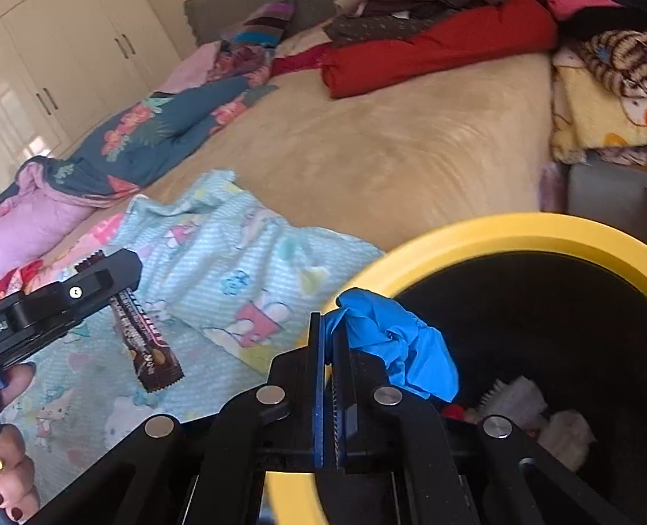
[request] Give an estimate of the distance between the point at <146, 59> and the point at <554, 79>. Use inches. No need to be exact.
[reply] ~120 in
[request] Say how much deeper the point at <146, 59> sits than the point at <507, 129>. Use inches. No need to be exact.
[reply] ~77 in
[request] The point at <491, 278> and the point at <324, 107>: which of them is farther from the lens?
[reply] the point at <324, 107>
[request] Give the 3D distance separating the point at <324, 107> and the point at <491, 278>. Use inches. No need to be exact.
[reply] ~23 in
